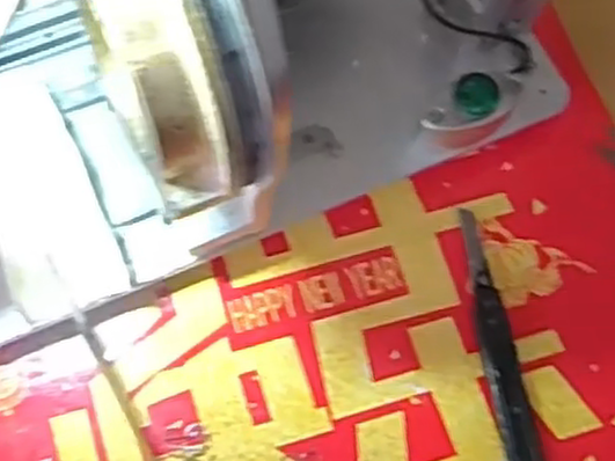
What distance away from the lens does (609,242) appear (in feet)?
1.578

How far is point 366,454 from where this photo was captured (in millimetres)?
423

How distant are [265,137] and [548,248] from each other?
0.230 meters

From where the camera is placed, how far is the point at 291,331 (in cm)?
44.3

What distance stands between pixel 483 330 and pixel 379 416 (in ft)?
0.228

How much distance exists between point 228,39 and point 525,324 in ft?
0.828

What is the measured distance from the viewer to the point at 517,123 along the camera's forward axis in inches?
19.12

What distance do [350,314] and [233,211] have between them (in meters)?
0.082

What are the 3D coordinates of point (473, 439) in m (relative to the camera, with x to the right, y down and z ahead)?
(0.082, 0.104, 0.431)

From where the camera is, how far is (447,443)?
16.90 inches

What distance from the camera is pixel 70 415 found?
16.46 inches

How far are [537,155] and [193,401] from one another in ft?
0.774

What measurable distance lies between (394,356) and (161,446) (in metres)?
0.127

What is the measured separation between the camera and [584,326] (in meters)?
0.459

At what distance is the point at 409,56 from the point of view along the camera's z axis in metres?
0.499

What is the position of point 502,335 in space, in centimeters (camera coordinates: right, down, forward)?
(9.9, 5.4, 44.3)

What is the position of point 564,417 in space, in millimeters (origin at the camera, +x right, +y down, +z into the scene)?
(130, 95, 440)

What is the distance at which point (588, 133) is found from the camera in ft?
1.649
